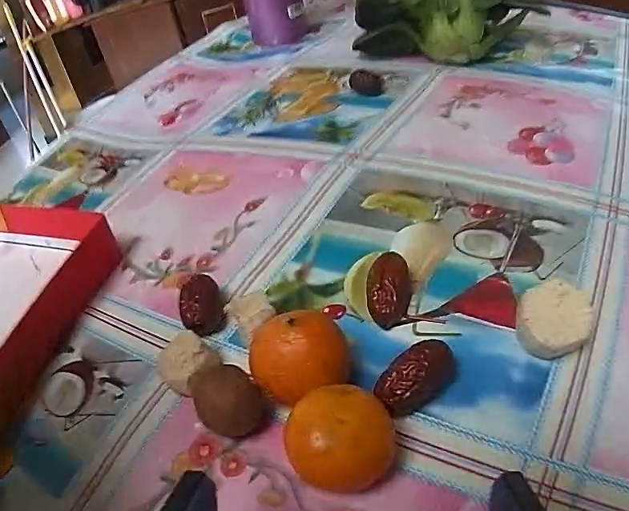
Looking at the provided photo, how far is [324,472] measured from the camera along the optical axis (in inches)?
5.16

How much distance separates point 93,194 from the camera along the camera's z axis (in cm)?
33.5

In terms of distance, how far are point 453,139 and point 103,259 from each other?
209mm

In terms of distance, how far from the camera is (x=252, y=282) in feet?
0.736

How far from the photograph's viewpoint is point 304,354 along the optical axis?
0.503ft

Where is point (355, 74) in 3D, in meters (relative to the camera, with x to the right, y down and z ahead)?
(0.028, -0.136, 0.351)

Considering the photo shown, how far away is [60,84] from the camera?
1.910 m

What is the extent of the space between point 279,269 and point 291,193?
2.32 inches

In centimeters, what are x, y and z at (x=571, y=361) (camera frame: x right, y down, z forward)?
(9.3, 3.6, 15.9)

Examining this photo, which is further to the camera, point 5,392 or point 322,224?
point 322,224

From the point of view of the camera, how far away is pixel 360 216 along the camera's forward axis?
9.57 inches

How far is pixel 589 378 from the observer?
0.152 metres

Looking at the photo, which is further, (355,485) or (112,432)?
(112,432)

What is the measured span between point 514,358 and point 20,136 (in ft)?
12.828

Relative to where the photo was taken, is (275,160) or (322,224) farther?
(275,160)

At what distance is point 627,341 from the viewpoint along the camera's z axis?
159mm

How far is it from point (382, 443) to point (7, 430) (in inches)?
6.88

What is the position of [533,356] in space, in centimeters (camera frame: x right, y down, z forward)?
(7.9, 3.5, 16.4)

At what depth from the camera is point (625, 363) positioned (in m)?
0.153

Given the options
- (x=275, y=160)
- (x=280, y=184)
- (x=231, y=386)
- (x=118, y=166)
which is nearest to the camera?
(x=231, y=386)

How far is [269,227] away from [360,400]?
132mm

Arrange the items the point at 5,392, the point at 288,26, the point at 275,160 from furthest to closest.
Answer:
the point at 288,26 → the point at 275,160 → the point at 5,392

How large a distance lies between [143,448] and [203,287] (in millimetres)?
71
